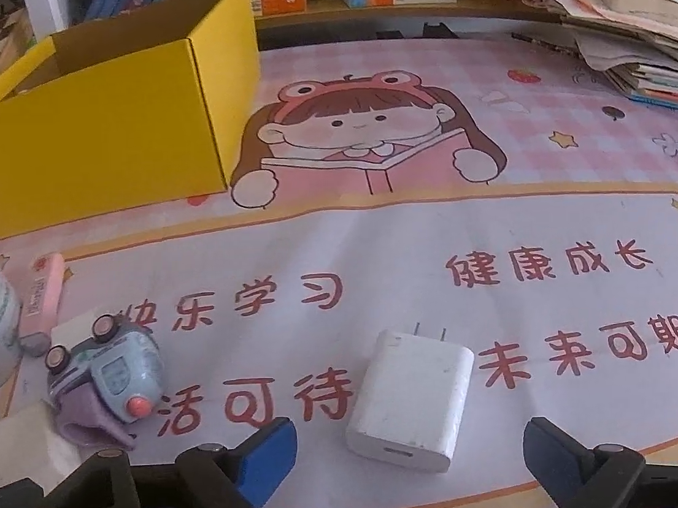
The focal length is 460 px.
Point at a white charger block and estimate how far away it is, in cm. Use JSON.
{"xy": [407, 415], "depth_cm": 17.7}
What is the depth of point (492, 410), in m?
0.207
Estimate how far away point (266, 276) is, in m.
0.253
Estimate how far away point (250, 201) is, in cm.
29.5
